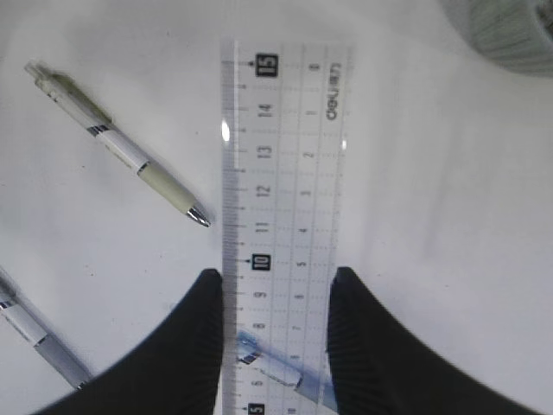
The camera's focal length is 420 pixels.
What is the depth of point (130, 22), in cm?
26.0
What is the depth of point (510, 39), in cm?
18.6
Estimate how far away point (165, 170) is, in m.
0.273
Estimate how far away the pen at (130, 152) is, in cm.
26.4
